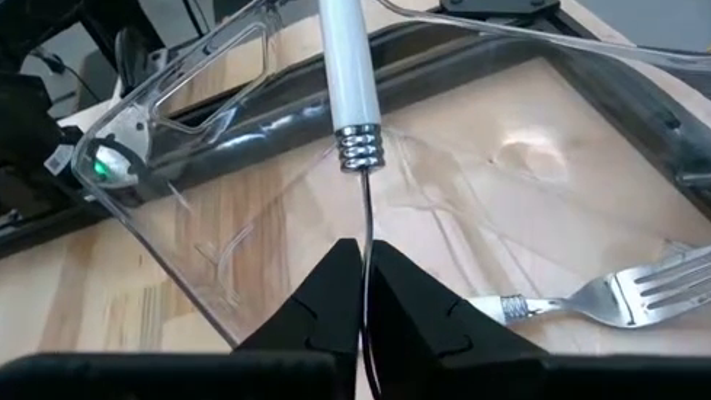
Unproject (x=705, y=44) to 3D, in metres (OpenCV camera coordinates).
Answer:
(1.048, -0.470, 1.479)

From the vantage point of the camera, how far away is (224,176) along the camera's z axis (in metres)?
0.334

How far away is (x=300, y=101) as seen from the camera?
0.342m

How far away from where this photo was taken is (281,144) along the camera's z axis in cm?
33.2

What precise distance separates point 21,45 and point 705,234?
40.1 cm

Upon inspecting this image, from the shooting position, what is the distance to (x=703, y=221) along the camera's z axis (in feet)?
0.725

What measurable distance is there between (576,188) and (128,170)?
0.292m

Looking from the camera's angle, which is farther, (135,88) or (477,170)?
(135,88)

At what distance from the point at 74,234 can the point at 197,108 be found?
0.441 ft

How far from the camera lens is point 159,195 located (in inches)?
13.15

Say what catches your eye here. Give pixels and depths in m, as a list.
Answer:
- white-handled fork (333, 16): 0.108 m

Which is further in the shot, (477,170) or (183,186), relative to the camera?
(183,186)

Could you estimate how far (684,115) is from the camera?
24.4 cm

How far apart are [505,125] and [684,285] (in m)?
0.127

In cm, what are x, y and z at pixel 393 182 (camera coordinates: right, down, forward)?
(2.2, -1.1, 28.5)

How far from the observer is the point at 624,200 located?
238mm

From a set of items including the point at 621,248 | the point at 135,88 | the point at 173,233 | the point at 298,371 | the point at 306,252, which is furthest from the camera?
the point at 135,88

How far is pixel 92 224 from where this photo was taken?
338 mm
